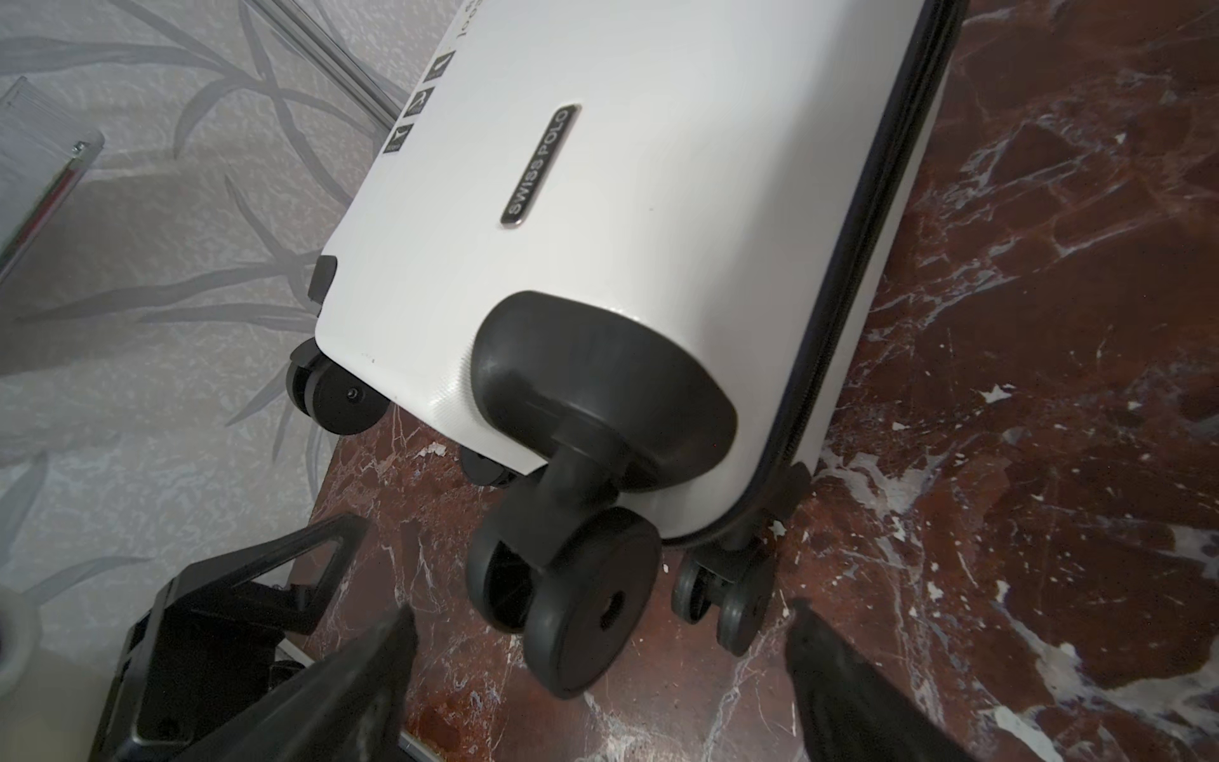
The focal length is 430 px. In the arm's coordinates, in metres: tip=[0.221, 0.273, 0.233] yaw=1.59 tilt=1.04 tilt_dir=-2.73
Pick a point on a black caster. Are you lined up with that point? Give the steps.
Black caster: at (726, 578)
Spot straight below the gripper: (789, 613)
Error right in the picture ≈ -0.018 m
Error up in the picture ≈ 0.017 m
Picture right, in the arm's axes = (cos(yaw), sin(yaw)) = (cos(1.59), sin(1.59)) = (-0.019, 1.000)
Picture up, in the arm's axes = (-sin(yaw), cos(yaw)) = (-1.000, -0.019)
Move = error right * picture right + error up * picture up = -0.018 * (-0.019, 1.000) + 0.017 * (-1.000, -0.019) = (-0.017, -0.018) m
Target = tip + move = (0.221, 0.273) + (-0.017, -0.018) = (0.204, 0.255) m
Distance to move = sqrt((-0.017)^2 + (-0.018)^2) = 0.025 m
Lined up (within 0.02 m)? 0.025 >= 0.02, so no
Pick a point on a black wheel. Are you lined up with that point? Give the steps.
Black wheel: at (594, 588)
Spot straight below the gripper: (789, 613)
Error right in the picture ≈ -0.015 m
Error up in the picture ≈ 0.008 m
Picture right, in the arm's axes = (cos(yaw), sin(yaw)) = (cos(1.59), sin(1.59)) = (-0.019, 1.000)
Picture up, in the arm's axes = (-sin(yaw), cos(yaw)) = (-1.000, -0.019)
Move = error right * picture right + error up * picture up = -0.015 * (-0.019, 1.000) + 0.008 * (-1.000, -0.019) = (-0.008, -0.015) m
Target = tip + move = (0.221, 0.273) + (-0.008, -0.015) = (0.213, 0.258) m
Distance to move = sqrt((-0.008)^2 + (-0.015)^2) = 0.017 m
Lined up (within 0.02 m)? 0.017 < 0.02, so yes
